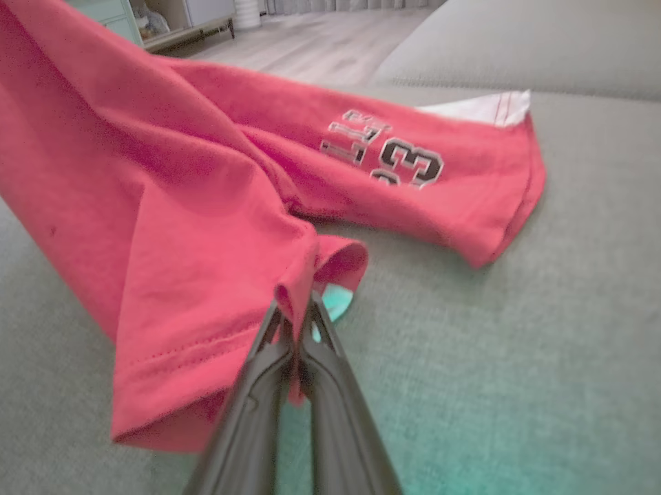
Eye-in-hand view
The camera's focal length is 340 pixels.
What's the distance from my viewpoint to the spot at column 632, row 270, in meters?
0.142 m
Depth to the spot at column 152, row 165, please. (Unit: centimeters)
15.3 cm
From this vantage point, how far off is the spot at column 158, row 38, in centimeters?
220.1 cm
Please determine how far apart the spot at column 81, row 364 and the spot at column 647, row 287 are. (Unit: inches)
9.0 in
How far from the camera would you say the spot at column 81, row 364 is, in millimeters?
131 mm
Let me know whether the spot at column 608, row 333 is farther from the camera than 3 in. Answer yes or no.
yes
